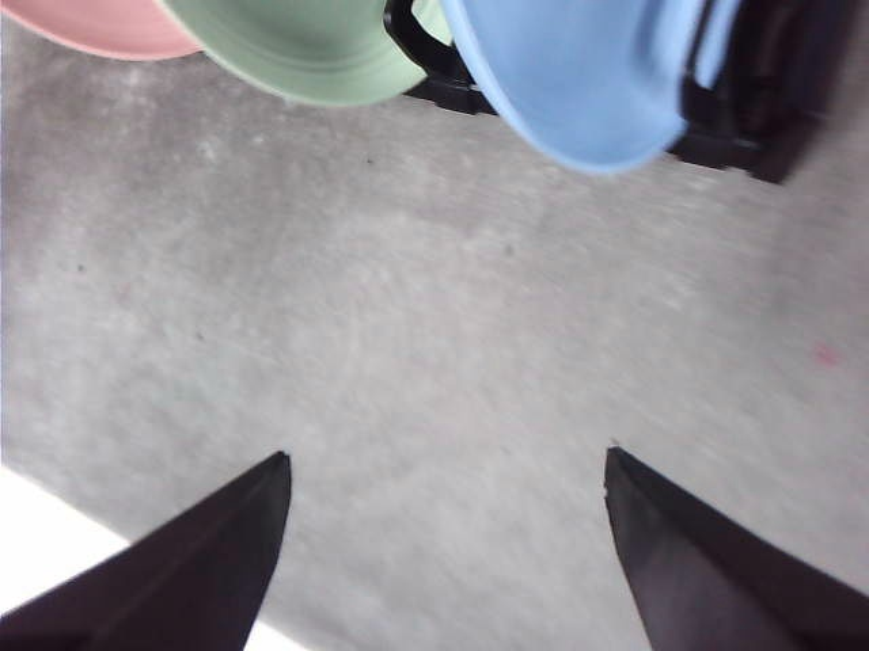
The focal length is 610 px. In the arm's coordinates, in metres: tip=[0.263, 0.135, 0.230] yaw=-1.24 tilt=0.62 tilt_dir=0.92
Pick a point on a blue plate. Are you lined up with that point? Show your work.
Blue plate: pixel (580, 73)
Going straight down, the gripper lands at: (592, 432)
Gap right in the image ~ 0.007 m
Gap up in the image ~ 0.156 m
Image right, in the arm's axes = (cos(yaw), sin(yaw)) = (cos(-1.24), sin(-1.24)) = (0.325, -0.946)
Image up, in the arm's axes = (-sin(yaw), cos(yaw)) = (0.946, 0.325)
Move = gap right * image right + gap up * image up = 0.007 * (0.325, -0.946) + 0.156 * (0.946, 0.325) = (0.150, 0.044) m
Target = tip + move = (0.263, 0.135) + (0.150, 0.044) = (0.413, 0.179) m
Length of the move = sqrt(0.150**2 + 0.044**2) = 0.156 m
Lined up (within 0.02 m)? 0.156 >= 0.02, so no
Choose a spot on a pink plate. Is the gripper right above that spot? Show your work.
Pink plate: pixel (133, 30)
Going straight down, the gripper lands at: (592, 432)
Gap right in the image ~ -0.240 m
Gap up in the image ~ 0.223 m
Image right, in the arm's axes = (cos(yaw), sin(yaw)) = (cos(-1.24), sin(-1.24)) = (0.325, -0.946)
Image up, in the arm's axes = (-sin(yaw), cos(yaw)) = (0.946, 0.325)
Move = gap right * image right + gap up * image up = -0.240 * (0.325, -0.946) + 0.223 * (0.946, 0.325) = (0.133, 0.300) m
Target = tip + move = (0.263, 0.135) + (0.133, 0.300) = (0.396, 0.435) m
Length of the move = sqrt(0.133**2 + 0.300**2) = 0.328 m
Lined up (within 0.02 m)? 0.328 >= 0.02, so no
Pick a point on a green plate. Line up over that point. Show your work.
Green plate: pixel (327, 53)
Going straight down, the gripper lands at: (592, 432)
Gap right in the image ~ -0.115 m
Gap up in the image ~ 0.186 m
Image right, in the arm's axes = (cos(yaw), sin(yaw)) = (cos(-1.24), sin(-1.24)) = (0.325, -0.946)
Image up, in the arm's axes = (-sin(yaw), cos(yaw)) = (0.946, 0.325)
Move = gap right * image right + gap up * image up = -0.115 * (0.325, -0.946) + 0.186 * (0.946, 0.325) = (0.139, 0.169) m
Target = tip + move = (0.263, 0.135) + (0.139, 0.169) = (0.402, 0.304) m
Length of the move = sqrt(0.139**2 + 0.169**2) = 0.219 m
Lined up before moving (within 0.02 m)? 0.219 >= 0.02, so no
